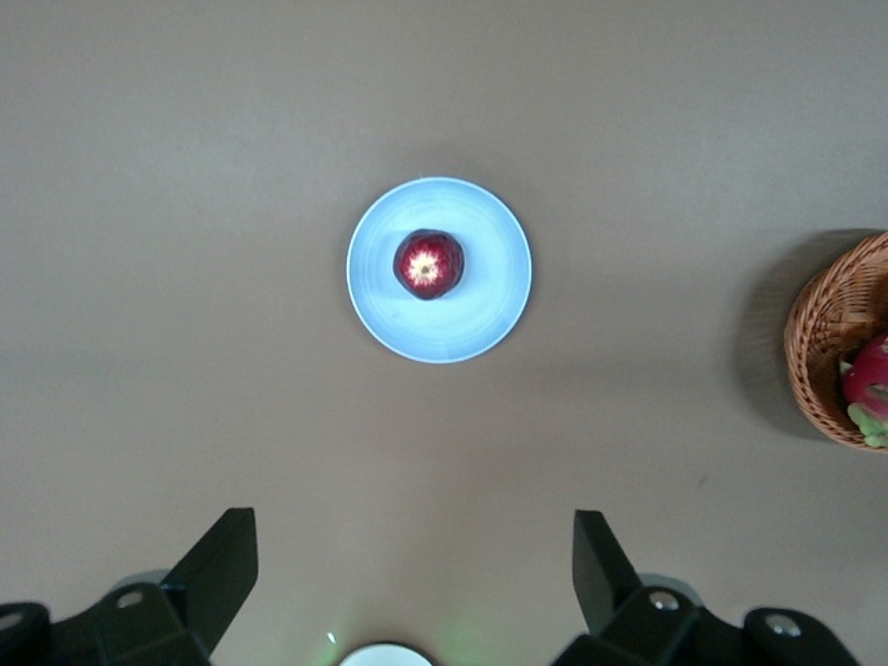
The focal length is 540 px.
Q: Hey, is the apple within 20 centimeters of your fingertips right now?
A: No
